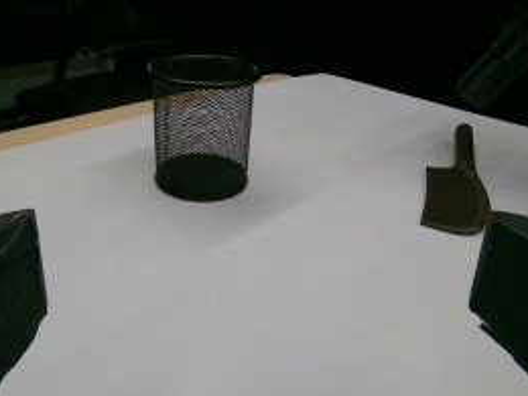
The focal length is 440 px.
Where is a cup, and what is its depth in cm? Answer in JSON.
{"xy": [202, 126], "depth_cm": 33.2}
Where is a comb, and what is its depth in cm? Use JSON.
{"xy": [457, 189], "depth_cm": 39.4}
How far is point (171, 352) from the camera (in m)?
0.23
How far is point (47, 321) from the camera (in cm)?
24.8
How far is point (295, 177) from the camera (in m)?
0.42
